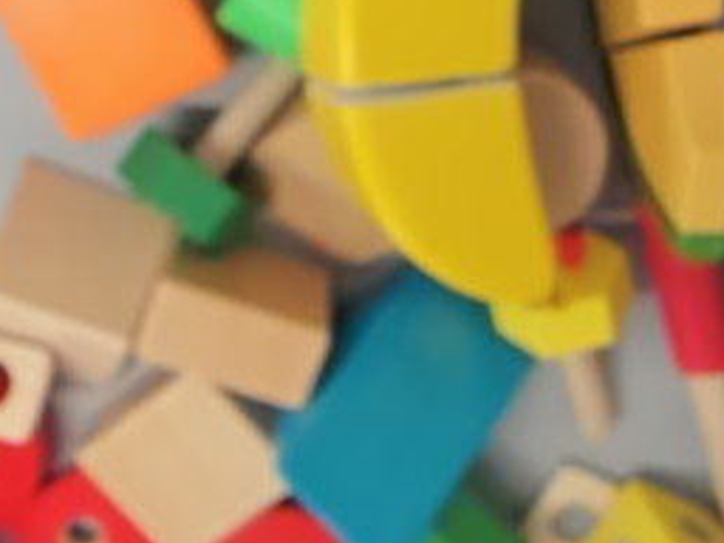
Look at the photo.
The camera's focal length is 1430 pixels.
### Tell me if the spot at column 677, row 179 is farther away than the spot at column 108, row 360.
Nope

### Tell me if the spot at column 496, row 24 is farther away than the spot at column 69, row 425.
Nope

### Depth reading at the spot at column 100, row 295? In millimetres, please. Use a full sentence.
In camera coordinates, the spot at column 100, row 295 has a depth of 374 millimetres.

### What's the z-distance of the spot at column 151, row 114 from the camera? In millimetres, please. Use a full sentence.
The depth of the spot at column 151, row 114 is 375 millimetres.

### What's the camera depth reading for the spot at column 304, row 145? In millimetres, please. Use a full sentence.
The camera is separated from the spot at column 304, row 145 by 354 millimetres.

